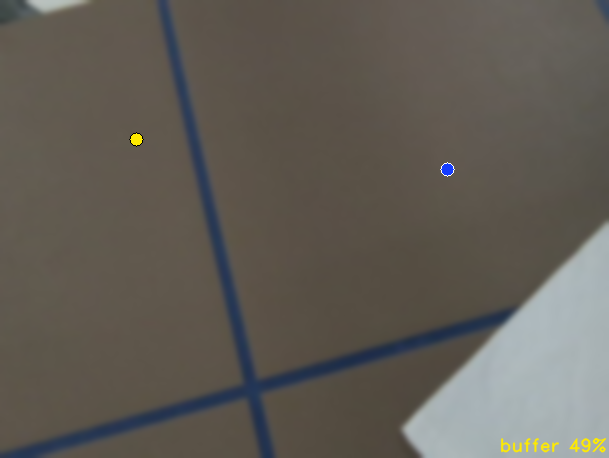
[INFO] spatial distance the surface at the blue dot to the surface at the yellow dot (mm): 275
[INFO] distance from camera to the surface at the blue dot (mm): 478
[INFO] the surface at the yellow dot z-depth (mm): 504
